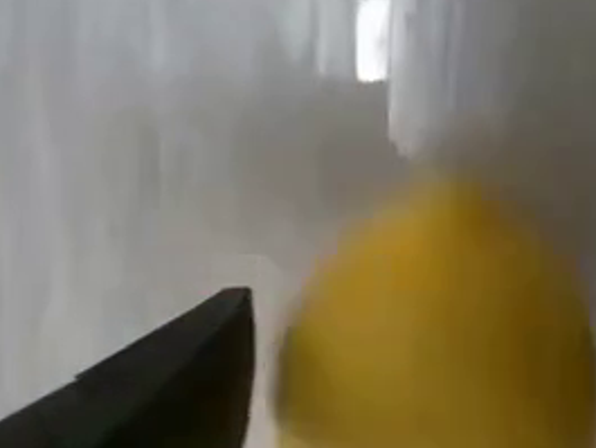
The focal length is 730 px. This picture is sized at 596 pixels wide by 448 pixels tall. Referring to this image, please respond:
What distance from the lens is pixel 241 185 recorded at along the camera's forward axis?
132 mm

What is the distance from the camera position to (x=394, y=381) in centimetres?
9.7

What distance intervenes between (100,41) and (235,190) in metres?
0.035

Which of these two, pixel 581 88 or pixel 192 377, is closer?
pixel 192 377

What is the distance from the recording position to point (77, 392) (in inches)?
2.98

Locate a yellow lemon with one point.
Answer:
(437, 383)

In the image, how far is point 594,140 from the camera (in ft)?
0.375

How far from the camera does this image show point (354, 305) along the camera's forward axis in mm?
100

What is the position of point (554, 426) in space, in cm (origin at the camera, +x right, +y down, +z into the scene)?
(3.5, 2.7, 9.6)

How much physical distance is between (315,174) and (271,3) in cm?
3.0

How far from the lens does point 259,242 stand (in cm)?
13.5

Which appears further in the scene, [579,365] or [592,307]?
[592,307]

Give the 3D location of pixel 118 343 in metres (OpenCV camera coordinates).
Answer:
(-0.035, 0.023, 0.148)

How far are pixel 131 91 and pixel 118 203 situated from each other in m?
0.021

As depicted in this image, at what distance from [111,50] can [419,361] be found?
77 millimetres

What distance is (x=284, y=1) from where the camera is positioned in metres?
0.121

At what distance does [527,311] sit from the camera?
96 mm
